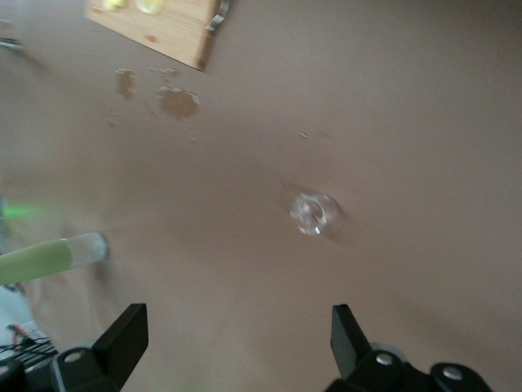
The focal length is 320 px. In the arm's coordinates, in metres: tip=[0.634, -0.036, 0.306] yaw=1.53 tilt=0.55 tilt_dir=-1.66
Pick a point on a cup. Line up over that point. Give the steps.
Cup: at (315, 212)
Going straight down, the gripper lands at: (373, 222)
Offset right in the image: about -0.085 m
Offset up in the image: about 0.009 m
Image right, in the arm's axes = (cos(yaw), sin(yaw)) = (cos(1.53), sin(1.53)) = (0.041, 0.999)
Image up, in the arm's axes = (-sin(yaw), cos(yaw)) = (-0.999, 0.041)
Move = offset right * image right + offset up * image up = -0.085 * (0.041, 0.999) + 0.009 * (-0.999, 0.041) = (-0.012, -0.085) m
New position = tip + move = (0.634, -0.036) + (-0.012, -0.085) = (0.622, -0.121) m
Length of the move = sqrt((-0.012)^2 + (-0.085)^2) = 0.086 m
Lined up before the move (within 0.02 m)? 0.086 >= 0.02, so no
